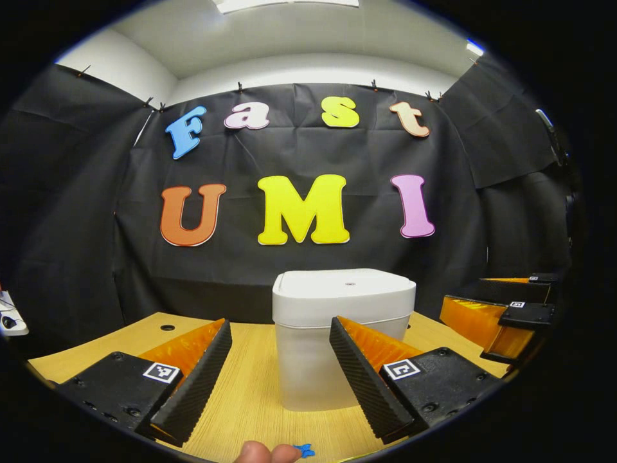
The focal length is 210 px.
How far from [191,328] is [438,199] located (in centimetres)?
109.0

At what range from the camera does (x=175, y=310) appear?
60.9cm

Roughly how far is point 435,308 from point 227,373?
2.606ft

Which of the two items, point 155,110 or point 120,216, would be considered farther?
point 155,110

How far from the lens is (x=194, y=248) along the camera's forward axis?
0.666m

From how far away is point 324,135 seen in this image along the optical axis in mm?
799

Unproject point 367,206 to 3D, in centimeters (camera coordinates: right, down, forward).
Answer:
(22.1, -10.4, 73.9)

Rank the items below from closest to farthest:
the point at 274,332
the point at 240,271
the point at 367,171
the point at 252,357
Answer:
1. the point at 252,357
2. the point at 274,332
3. the point at 240,271
4. the point at 367,171

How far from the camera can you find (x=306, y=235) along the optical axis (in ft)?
2.364

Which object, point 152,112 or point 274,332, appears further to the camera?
point 152,112

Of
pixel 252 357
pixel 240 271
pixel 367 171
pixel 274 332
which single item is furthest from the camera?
pixel 367 171

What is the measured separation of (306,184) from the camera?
0.755 metres

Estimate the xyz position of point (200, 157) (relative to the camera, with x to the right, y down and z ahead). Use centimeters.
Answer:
(-45.1, -36.6, 74.1)

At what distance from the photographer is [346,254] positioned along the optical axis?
0.712 metres

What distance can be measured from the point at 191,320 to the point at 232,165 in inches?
27.61

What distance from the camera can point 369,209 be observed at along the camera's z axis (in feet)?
2.410

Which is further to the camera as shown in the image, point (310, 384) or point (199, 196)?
point (199, 196)

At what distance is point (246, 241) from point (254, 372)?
48.5cm

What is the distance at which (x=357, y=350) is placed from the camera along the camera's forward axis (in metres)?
0.097

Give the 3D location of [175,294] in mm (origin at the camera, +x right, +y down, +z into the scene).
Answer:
(-492, 268, 615)

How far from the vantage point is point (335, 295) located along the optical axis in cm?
21.2

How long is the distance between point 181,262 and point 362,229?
68.1 centimetres

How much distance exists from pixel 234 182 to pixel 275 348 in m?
0.677
